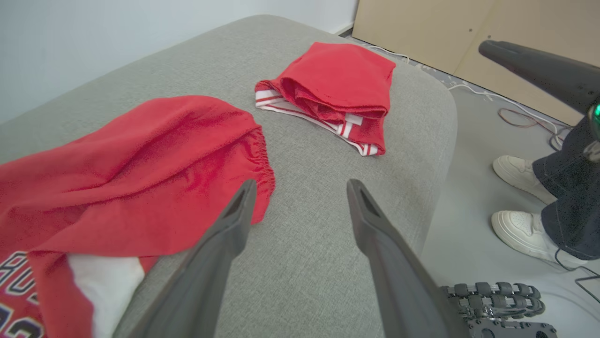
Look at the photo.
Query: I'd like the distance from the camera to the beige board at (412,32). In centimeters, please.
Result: 111.3 cm.
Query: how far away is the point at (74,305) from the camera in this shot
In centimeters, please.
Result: 12.4 cm.
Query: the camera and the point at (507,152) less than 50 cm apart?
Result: No.
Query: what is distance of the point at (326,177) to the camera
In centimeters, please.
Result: 24.2 cm.
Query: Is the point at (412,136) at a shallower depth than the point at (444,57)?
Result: Yes.
